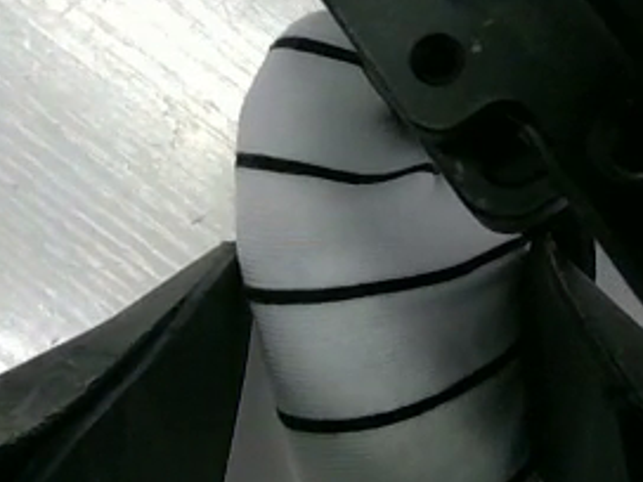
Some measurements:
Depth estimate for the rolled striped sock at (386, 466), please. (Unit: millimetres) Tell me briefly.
The depth is 123mm.

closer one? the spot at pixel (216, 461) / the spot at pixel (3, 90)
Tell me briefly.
That would be the spot at pixel (216, 461).

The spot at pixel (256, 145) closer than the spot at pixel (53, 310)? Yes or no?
yes

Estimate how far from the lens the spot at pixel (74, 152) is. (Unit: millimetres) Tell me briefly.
The camera is 166mm from the spot at pixel (74, 152).

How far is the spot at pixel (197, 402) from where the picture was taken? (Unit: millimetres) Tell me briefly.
Around 119mm.

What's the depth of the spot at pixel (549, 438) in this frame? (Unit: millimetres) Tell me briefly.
118mm.

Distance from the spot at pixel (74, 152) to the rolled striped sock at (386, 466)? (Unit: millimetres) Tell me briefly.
Best guess: 80mm.

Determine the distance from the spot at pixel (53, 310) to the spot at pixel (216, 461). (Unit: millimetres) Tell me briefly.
About 47mm.

